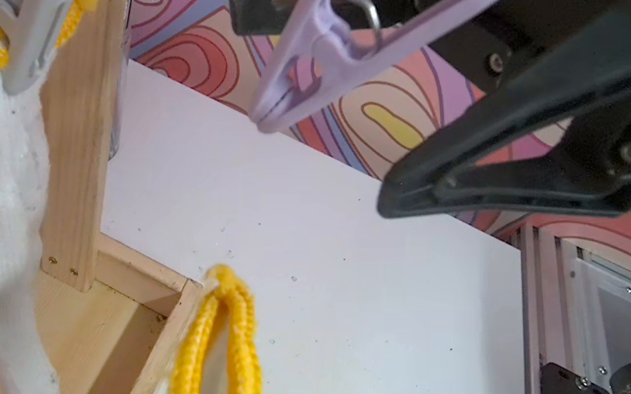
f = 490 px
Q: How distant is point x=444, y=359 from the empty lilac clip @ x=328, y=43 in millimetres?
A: 465
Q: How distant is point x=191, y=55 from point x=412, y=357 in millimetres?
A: 474
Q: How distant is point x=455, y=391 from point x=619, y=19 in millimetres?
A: 436
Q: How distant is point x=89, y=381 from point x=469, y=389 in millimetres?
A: 361
